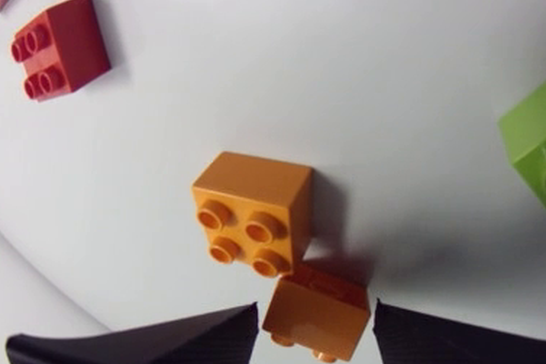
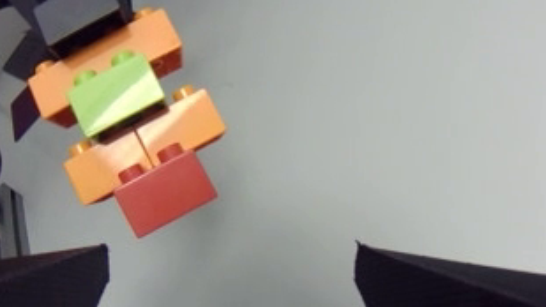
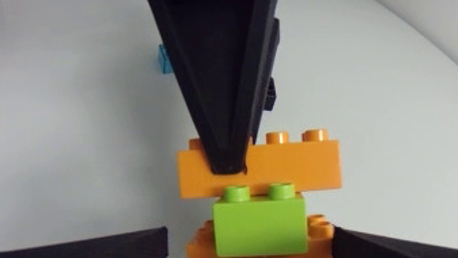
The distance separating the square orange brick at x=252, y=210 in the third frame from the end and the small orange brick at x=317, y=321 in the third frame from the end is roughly 6 cm.
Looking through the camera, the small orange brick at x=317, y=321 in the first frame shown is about 12 cm away.
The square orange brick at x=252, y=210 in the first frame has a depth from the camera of 9 cm.
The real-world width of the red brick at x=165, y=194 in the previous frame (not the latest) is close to 2 cm.
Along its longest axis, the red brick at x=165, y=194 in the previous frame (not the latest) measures 3 cm.
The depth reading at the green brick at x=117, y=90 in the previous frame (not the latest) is 13 cm.
